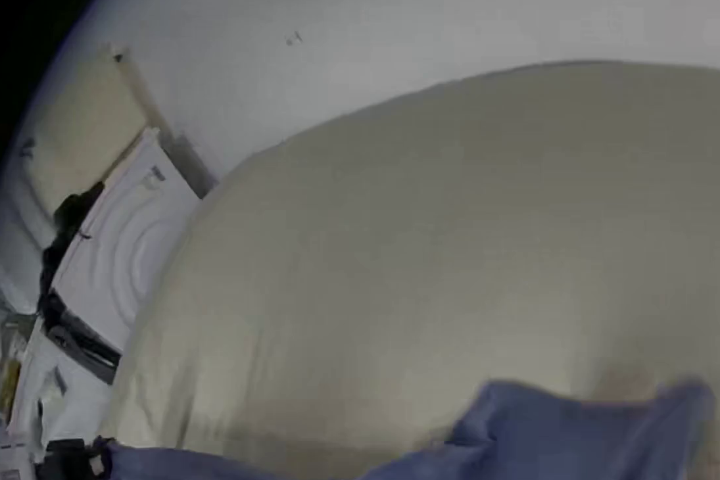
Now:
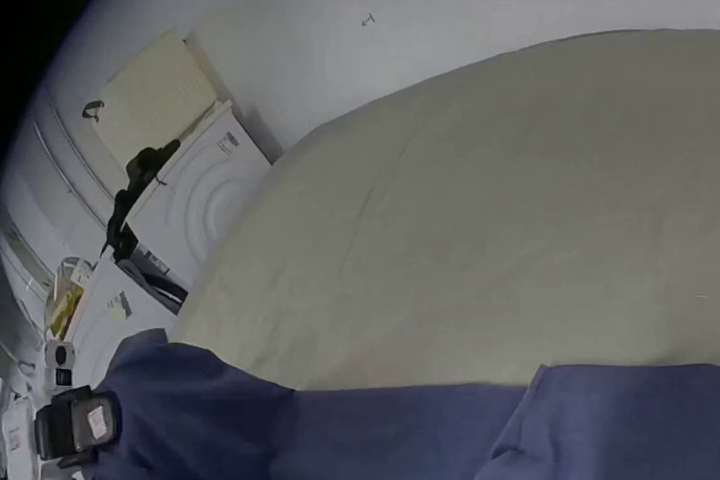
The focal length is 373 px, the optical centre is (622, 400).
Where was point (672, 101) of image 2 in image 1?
[627, 226]
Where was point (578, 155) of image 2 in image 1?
[492, 346]
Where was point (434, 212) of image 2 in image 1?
[324, 414]
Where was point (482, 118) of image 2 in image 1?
[387, 222]
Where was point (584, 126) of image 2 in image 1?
[504, 275]
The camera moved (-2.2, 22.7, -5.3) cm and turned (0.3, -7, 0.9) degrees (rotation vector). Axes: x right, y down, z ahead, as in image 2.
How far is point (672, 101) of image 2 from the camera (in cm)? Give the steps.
In image 1: (627, 226)
Lens distortion: too large to triangulate
Depth ≈ 38.8 cm
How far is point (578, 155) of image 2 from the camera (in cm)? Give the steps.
In image 1: (492, 346)
Lens distortion: too large to triangulate
Depth ≈ 35.0 cm
